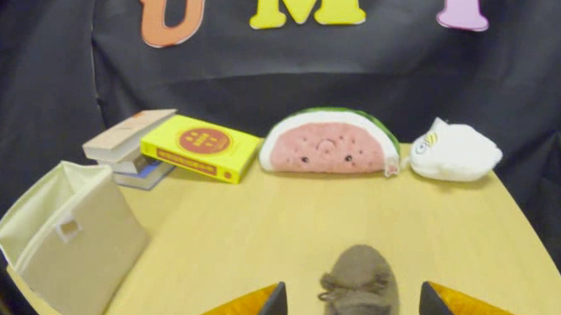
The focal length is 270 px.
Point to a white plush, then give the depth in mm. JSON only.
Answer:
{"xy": [452, 152], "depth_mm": 455}

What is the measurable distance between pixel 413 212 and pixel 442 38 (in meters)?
0.598

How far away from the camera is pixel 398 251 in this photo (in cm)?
35.8

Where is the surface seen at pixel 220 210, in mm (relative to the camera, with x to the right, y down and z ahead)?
(-122, 116, 518)

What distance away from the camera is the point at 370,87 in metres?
0.766

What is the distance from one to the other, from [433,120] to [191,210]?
0.745 m

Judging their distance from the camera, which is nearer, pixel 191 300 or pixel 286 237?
pixel 191 300

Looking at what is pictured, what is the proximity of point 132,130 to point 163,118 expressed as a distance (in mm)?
113

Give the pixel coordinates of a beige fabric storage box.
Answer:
(71, 243)

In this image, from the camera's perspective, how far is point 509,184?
678 millimetres

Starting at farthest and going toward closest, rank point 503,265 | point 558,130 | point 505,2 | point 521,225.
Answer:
point 558,130
point 505,2
point 521,225
point 503,265

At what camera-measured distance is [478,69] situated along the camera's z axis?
61.8cm

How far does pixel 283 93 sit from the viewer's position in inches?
33.55

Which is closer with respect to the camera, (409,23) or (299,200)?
(299,200)

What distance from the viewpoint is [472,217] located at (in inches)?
15.27

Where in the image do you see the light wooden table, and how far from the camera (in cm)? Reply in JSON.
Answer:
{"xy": [286, 222], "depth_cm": 46.3}

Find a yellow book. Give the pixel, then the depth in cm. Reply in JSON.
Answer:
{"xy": [202, 149], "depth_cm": 63.9}

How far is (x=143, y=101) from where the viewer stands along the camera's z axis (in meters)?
1.012

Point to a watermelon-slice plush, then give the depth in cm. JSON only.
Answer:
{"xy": [330, 145], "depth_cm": 55.1}

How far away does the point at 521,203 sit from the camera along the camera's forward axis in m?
0.671

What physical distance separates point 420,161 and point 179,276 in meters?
0.521

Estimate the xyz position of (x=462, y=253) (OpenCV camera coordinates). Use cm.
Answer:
(26.7, 17.1, 32.1)
